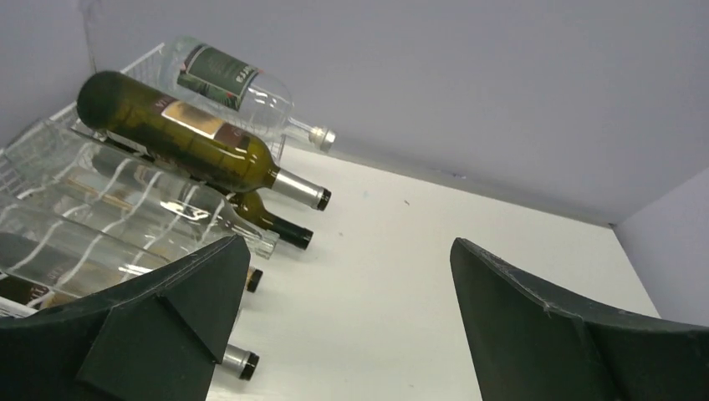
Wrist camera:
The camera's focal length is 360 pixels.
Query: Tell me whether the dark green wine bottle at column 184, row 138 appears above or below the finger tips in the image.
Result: above
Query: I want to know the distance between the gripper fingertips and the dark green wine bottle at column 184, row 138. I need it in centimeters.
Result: 33.0cm
